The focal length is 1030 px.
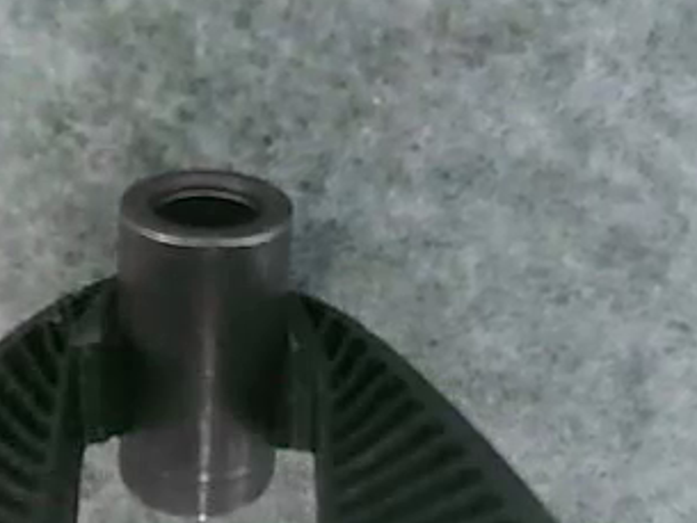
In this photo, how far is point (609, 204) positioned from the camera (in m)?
0.127

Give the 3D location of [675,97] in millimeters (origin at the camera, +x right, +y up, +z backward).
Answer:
(38, 19, -124)

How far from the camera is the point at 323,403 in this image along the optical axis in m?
0.108

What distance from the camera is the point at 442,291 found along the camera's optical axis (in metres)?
0.129

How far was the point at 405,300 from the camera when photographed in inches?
5.08

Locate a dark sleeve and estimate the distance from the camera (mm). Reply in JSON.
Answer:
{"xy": [202, 291], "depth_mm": 106}

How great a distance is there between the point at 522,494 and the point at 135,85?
0.061 meters

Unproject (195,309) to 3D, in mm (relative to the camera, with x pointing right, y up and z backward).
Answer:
(-16, -5, -108)

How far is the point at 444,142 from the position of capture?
0.123 meters

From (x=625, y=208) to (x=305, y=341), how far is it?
4.2cm

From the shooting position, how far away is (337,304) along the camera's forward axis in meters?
0.129

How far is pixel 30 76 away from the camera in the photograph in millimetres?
116

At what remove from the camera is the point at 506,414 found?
0.135m

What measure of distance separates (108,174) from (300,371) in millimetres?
33

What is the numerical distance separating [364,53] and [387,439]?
4.4 cm
